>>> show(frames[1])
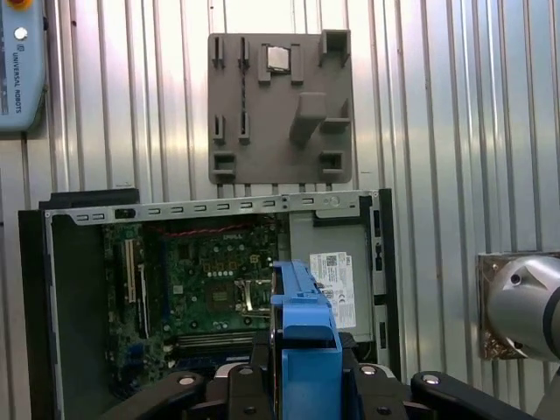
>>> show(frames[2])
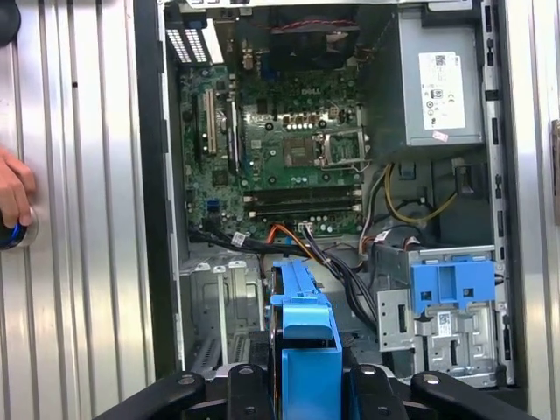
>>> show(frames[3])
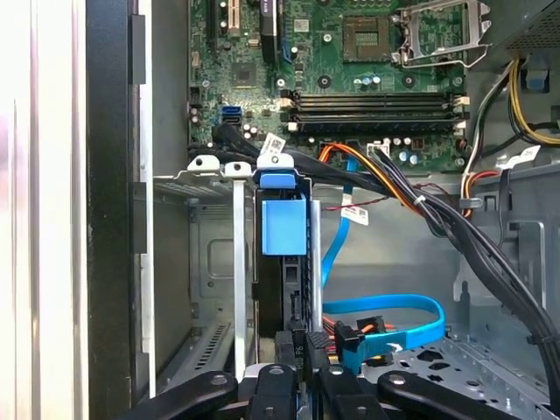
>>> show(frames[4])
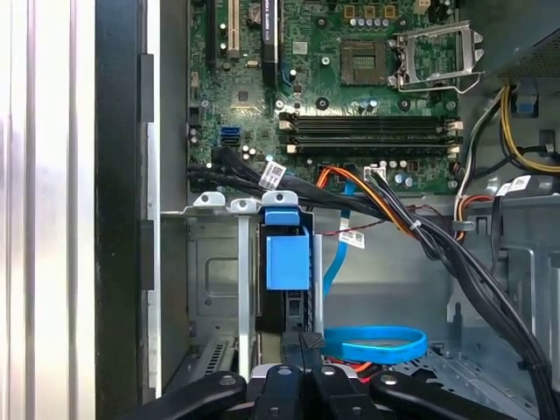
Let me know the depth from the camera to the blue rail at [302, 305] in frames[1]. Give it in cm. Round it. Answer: About 14 cm
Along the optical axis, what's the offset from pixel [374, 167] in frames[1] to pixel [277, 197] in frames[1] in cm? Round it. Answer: About -18 cm
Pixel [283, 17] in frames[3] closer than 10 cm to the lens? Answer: No
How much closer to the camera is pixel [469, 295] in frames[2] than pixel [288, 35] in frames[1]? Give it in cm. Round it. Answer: 16 cm
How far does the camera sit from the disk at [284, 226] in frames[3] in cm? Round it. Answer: About 16 cm
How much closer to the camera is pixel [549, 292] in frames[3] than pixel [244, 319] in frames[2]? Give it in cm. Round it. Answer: 28 cm
